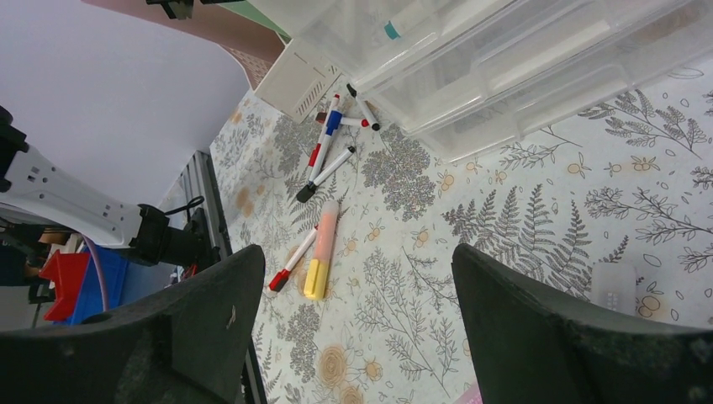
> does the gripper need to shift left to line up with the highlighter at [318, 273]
Yes
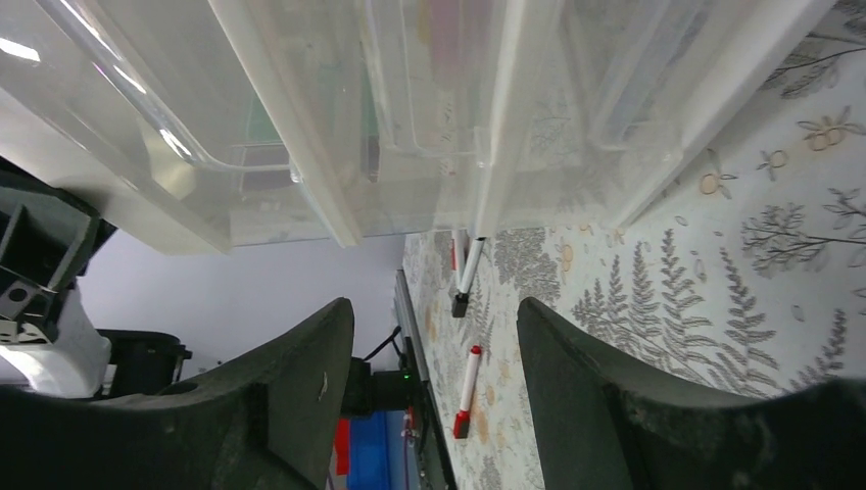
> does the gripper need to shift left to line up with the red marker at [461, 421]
No
